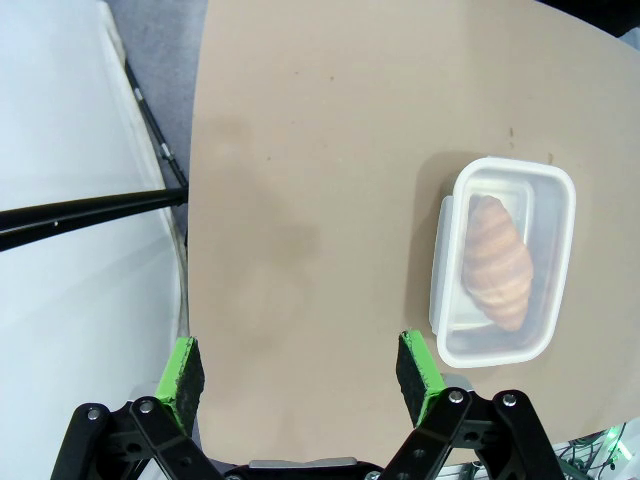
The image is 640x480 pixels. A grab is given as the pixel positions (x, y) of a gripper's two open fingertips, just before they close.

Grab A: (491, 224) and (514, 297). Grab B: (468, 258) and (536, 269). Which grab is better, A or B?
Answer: B

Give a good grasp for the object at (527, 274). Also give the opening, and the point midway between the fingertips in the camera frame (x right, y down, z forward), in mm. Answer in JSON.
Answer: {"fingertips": [[466, 261], [537, 262]], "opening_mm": 89, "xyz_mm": [202, 15, 346]}

